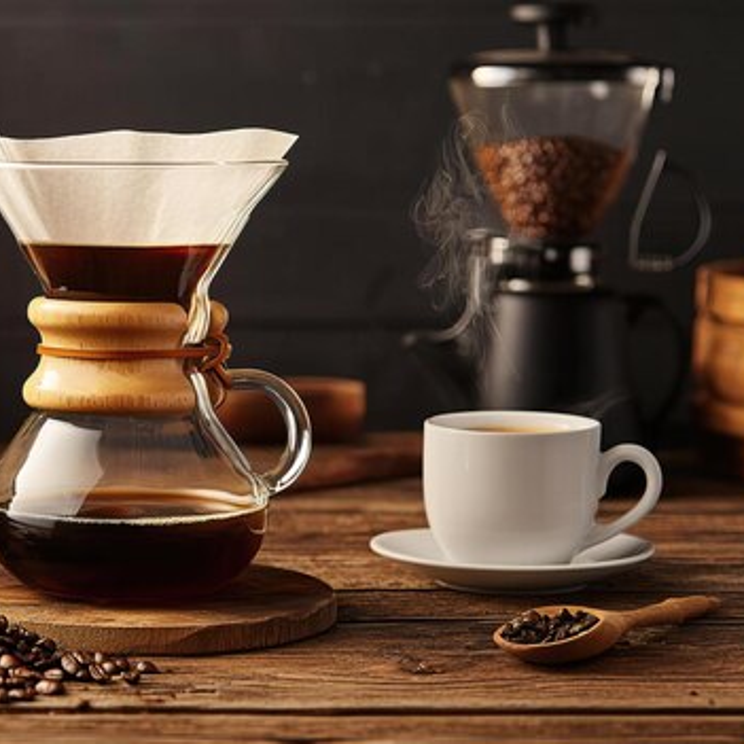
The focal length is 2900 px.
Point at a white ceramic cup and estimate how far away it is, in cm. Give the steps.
Position in the image: (524, 486)
Endpoints: (424, 486), (660, 488)
Apparent size = sqrt((660 - 424)**2 + (488 - 486)**2) = 236 px
Actual size ~ 12.0 cm
Distance from the camera = focal length * actual size / apparent size = 2900 * 12.0 / 236 = 147.5 cm
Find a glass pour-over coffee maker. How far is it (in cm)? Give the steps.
Position in the image: (130, 369)
Endpoints: (117, 136), (138, 598)
Apparent size = sqrt((138 - 117)**2 + (598 - 136)**2) = 462 px
Actual size ~ 22.3 cm
Distance from the camera = focal length * actual size / apparent size = 2900 * 22.3 / 462 = 140.0 cm
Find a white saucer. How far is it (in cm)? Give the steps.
Position in the image: (511, 575)
Endpoints: (374, 552), (651, 556)
Apparent size = sqrt((651 - 374)**2 + (556 - 552)**2) = 277 px
Actual size ~ 14.2 cm
Distance from the camera = focal length * actual size / apparent size = 2900 * 14.2 / 277 = 148.7 cm
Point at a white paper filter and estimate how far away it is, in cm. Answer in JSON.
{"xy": [130, 185], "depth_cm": 137.4}
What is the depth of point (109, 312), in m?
1.390
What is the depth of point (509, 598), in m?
1.491
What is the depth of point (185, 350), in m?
1.414
